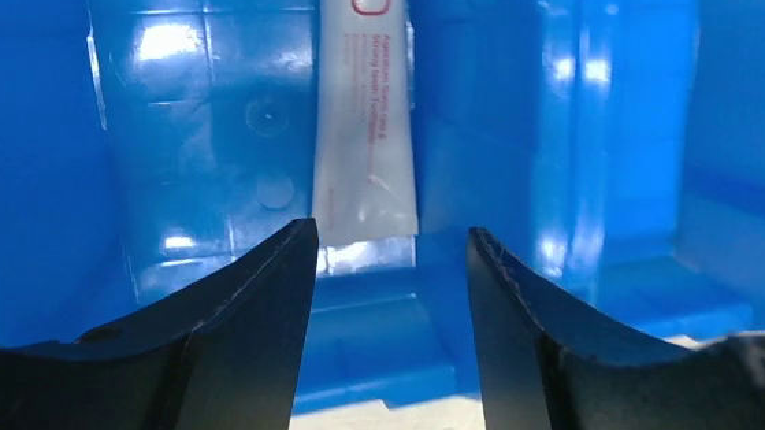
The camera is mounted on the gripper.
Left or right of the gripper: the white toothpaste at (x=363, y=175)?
Left
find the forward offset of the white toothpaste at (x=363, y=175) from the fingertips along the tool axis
6.1 cm
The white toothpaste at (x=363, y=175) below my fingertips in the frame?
No
